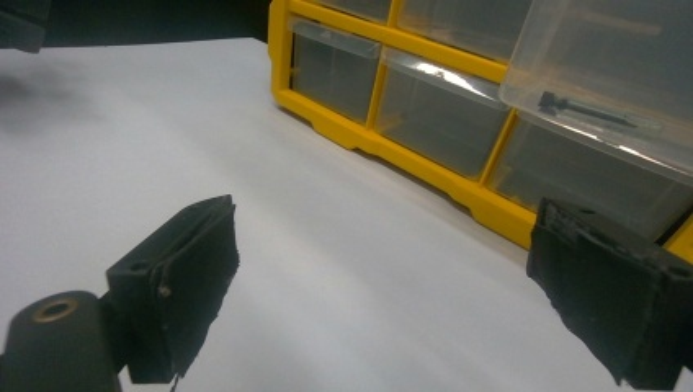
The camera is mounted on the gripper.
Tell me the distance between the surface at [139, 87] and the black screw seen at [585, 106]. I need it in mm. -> Approx. 440 millimeters.
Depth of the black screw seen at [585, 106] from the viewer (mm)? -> Approx. 226 millimeters.
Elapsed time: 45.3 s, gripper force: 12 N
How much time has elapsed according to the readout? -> The elapsed time is 45.3 s.
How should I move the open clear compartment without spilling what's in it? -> Slide it gently and keep it level
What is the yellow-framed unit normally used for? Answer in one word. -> Storage
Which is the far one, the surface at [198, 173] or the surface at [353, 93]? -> The surface at [353, 93].
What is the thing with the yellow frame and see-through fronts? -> A small-parts drawer organizer
